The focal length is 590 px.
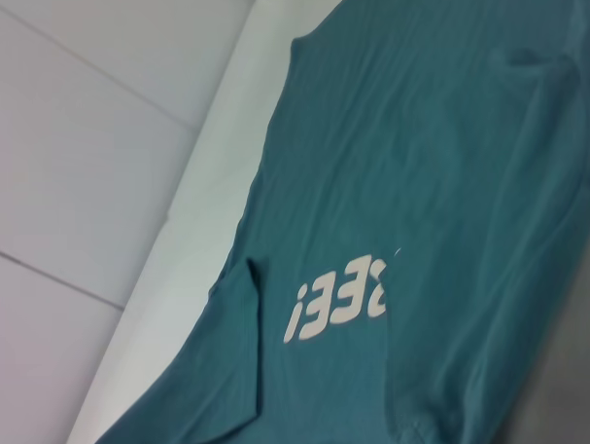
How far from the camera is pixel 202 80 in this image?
1258 millimetres

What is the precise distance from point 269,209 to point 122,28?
71.0 cm

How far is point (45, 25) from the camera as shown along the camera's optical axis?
1093 millimetres

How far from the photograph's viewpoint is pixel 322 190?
56.4cm

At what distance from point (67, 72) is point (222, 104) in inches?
11.16

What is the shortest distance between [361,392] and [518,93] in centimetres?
21.5

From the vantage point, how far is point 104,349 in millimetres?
1014

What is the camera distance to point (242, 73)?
113.8 cm

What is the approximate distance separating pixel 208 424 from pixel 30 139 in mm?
712

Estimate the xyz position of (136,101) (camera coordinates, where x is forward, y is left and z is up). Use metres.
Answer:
(1.160, 0.308, 0.234)

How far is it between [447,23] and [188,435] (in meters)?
0.43

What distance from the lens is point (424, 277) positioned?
36.4cm

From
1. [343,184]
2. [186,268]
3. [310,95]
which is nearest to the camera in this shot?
[343,184]

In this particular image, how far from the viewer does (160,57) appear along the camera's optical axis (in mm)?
1213

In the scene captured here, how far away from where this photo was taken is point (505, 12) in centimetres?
44.3

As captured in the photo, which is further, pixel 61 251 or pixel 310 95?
pixel 61 251

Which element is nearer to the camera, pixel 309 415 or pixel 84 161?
pixel 309 415

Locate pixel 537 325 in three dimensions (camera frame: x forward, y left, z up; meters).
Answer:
(0.277, -0.114, -0.049)

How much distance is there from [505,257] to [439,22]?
291 mm

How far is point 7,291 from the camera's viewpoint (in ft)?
3.15

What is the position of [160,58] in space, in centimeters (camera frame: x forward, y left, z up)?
(121.2, 27.3, 33.2)

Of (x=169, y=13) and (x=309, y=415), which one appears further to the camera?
(x=169, y=13)

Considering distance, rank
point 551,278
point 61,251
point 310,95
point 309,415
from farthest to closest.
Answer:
point 61,251 → point 310,95 → point 309,415 → point 551,278
